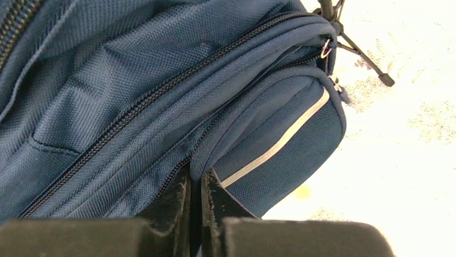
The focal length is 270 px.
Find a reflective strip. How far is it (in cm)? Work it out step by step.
Pixel: (250, 167)
Endpoints: (230, 184), (328, 93)
Size in pixels = sqrt((328 - 230)^2 + (184 - 93)^2) = 134 px
Physical size: about 7.8 cm
Distance from the camera = focal length * physical size / size in pixels = 270 * 7.8 / 134 = 15.7 cm
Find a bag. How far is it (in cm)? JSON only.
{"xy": [107, 84], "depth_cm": 10.9}
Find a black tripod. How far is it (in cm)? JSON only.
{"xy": [330, 12], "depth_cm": 34.8}
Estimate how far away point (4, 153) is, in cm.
11.4
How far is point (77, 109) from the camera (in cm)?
11.2
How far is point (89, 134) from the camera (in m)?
0.116
